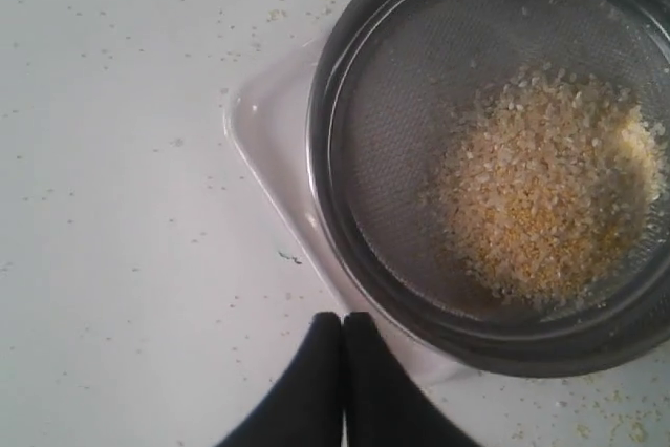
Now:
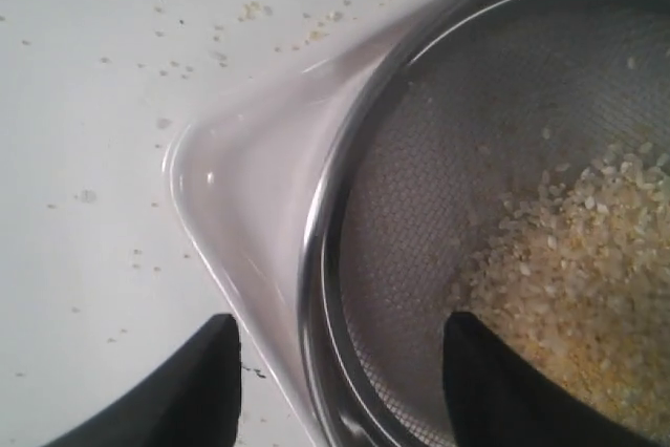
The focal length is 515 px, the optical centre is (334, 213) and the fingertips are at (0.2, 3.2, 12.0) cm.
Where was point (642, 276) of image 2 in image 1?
[550, 145]
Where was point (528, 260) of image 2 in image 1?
[472, 150]
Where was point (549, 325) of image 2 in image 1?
[492, 190]
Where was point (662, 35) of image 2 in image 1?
out of view
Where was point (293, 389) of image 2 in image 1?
[323, 269]
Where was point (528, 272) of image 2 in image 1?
[472, 156]
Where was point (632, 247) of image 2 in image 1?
[543, 128]
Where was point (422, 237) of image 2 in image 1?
[399, 147]
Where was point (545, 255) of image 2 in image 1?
[483, 144]
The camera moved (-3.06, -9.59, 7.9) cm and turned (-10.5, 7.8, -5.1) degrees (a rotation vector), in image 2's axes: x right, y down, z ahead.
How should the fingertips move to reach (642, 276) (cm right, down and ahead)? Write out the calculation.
Match in image 1: (550, 145)
Lens distortion: small
Without the rotation = (550, 145) rotated by (10.5, -7.8, 5.1) degrees = (487, 68)
Disparity in y = 68 - 276 = -208 px
Pixels from centre = 68 - 213 = -145 px
Depth = (focal length * move down - pixels from centre * move ahead) / disparity = (515 * (-9.59) - (-145) * 7.9) / (-208) = (-4938.85 - (-1145.5)) / (-208) = -3793.35 / (-208) = 18.2 cm
Right of the camera ~ 10.7 cm
Down from the camera ~ 2.2 cm
Offset = (right, down, depth) - fingertips = (10.7, 2.2, 18.2) - (0.2, 3.2, 12.0) = (10.5, -1.0, 6.2) cm
Between the fingers? no
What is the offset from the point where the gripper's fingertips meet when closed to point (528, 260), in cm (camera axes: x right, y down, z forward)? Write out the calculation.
Match in image 1: (472, 150)
Lens distortion: small
Without the rotation = (472, 150) rotated by (10.5, -7.8, 5.1) degrees = (412, 64)
Disparity in y = 64 - 260 = -196 px
Pixels from centre = 64 - 213 = -149 px
Depth = (focal length * move down - pixels from centre * move ahead) / disparity = (515 * (-9.59) - (-149) * 7.9) / (-196) = (-4938.85 - (-1177.1)) / (-196) = -3761.75 / (-196) = 19.2 cm
Right of the camera = (x - centre x) * depth / focal length = (528 - 334) * 19.2 / 515 = 7.2 cm
Down from the camera = (y - centre y) * depth / focal length = (260 - 213) * 19.2 / 515 = 1.8 cm
Offset = (right, down, depth) - fingertips = (7.2, 1.8, 19.2) - (0.2, 3.2, 12.0) = (7.0, -1.4, 7.2) cm
Between the fingers? no
